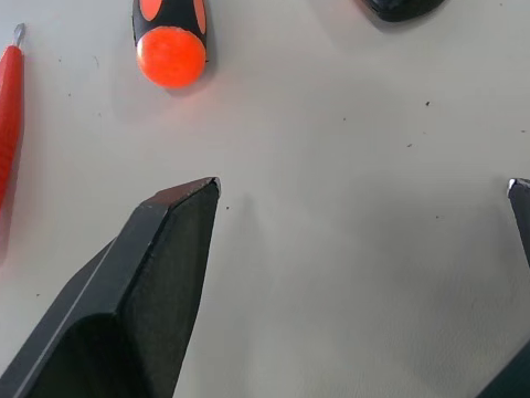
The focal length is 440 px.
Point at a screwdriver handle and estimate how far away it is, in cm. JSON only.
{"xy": [170, 10], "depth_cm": 14.3}
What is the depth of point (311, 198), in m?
0.123
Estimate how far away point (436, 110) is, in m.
0.124
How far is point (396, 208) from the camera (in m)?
0.116
